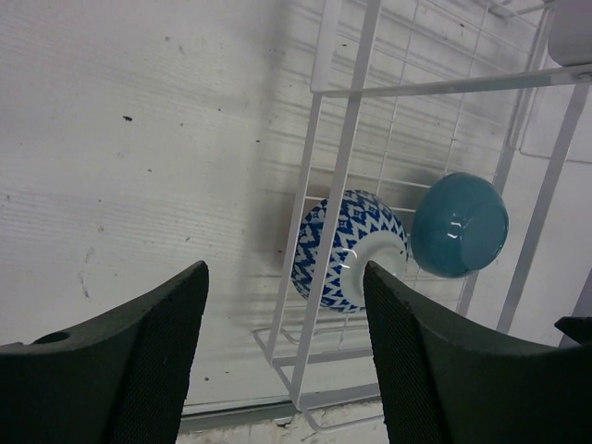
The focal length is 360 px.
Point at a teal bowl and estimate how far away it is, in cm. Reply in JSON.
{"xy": [461, 222], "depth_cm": 34.2}
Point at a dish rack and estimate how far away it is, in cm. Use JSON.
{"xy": [398, 122], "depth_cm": 38.2}
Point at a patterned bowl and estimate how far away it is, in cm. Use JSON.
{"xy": [371, 233], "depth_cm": 28.8}
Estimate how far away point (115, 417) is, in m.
0.07
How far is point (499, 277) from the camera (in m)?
0.55
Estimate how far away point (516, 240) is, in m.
0.55
